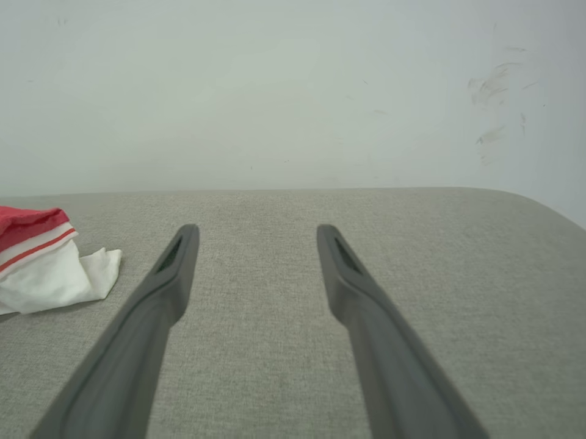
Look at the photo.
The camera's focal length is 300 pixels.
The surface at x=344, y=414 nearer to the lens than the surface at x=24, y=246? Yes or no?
Yes.

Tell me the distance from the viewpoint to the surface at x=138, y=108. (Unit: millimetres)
Roughly 527 mm.

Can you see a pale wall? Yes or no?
Yes.

